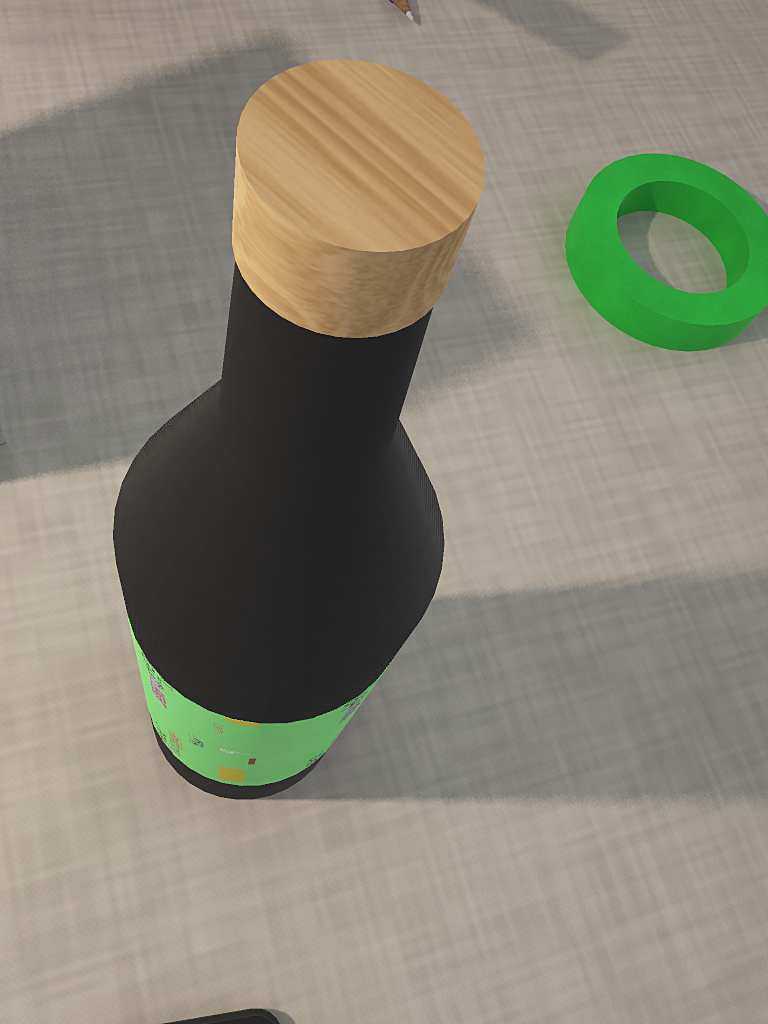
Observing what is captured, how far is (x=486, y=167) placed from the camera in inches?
20.76

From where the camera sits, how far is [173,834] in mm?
356

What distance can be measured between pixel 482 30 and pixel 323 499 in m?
0.51

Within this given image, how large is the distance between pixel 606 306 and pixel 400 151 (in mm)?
402

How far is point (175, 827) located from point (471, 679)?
13.6cm

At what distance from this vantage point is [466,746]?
0.39m

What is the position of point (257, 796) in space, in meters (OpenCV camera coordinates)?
(-0.049, 0.110, 0.360)

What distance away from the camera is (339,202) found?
0.351 feet

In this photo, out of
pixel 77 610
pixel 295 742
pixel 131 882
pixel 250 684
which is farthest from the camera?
pixel 77 610

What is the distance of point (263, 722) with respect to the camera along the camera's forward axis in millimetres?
230

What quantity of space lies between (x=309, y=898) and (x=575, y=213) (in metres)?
0.37

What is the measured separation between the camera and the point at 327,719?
0.803ft

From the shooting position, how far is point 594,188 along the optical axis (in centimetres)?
50.2

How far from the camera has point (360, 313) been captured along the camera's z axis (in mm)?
115

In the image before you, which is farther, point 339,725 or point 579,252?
point 579,252

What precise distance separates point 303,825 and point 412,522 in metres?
0.22

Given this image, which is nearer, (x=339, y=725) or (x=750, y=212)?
(x=339, y=725)

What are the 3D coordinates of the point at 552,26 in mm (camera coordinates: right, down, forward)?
(106, -307, 587)

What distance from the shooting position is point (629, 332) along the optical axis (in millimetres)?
494

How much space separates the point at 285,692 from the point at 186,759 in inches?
5.16

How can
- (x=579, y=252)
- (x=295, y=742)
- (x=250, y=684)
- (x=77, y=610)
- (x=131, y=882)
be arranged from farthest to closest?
(x=579, y=252)
(x=77, y=610)
(x=131, y=882)
(x=295, y=742)
(x=250, y=684)

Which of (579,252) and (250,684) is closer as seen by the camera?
(250,684)

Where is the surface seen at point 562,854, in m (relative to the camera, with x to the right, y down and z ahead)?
(0.073, 0.140, 0.379)
